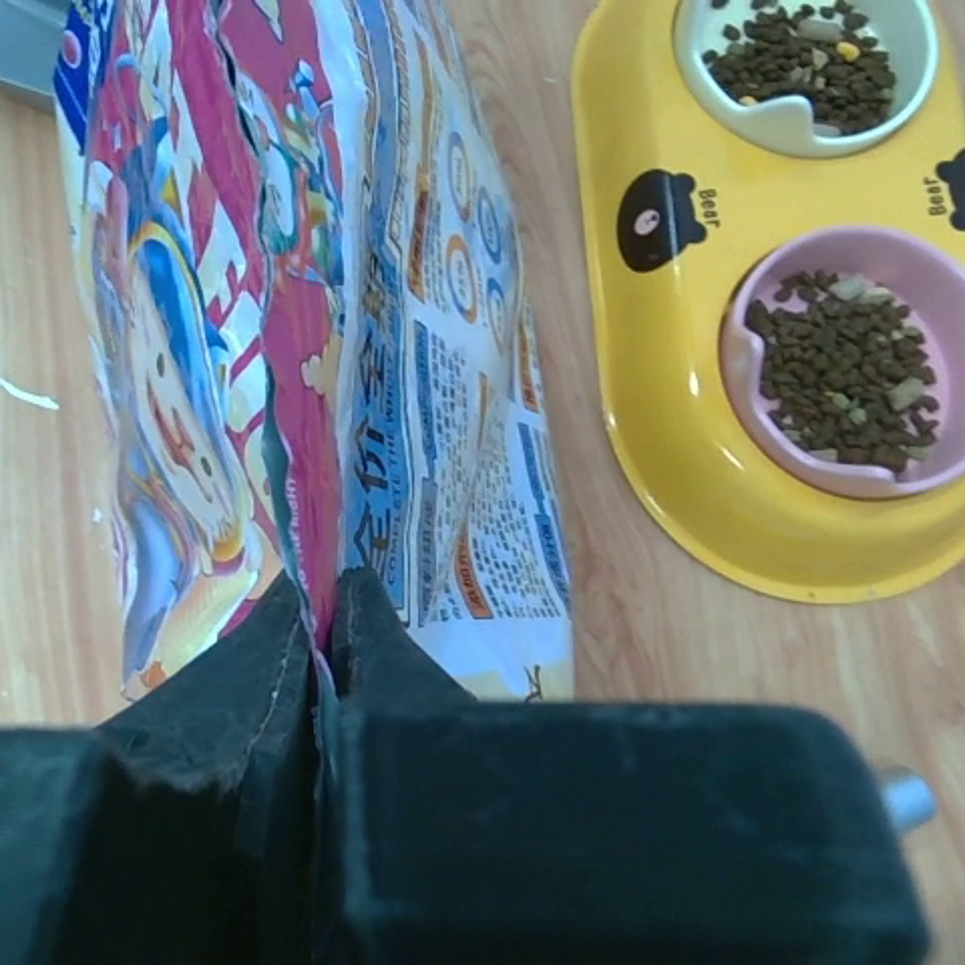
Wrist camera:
left or right to line up w/ the pink bowl @ (x=895, y=260)? Return JSON.
=> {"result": "right"}
Hey, is the hand aimed at the printed cartoon bag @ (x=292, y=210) to within about 3cm? Return JSON.
=> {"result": false}
Estimate the left/right move needed to align the gripper with the white bowl @ (x=777, y=121). [centimeters] Return JSON. Positive means left.
=> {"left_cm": -19.7}
What forward advance puts the fingertips level with the white bowl @ (x=777, y=121) (centimeters)? Return JSON.
=> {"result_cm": 30.7}
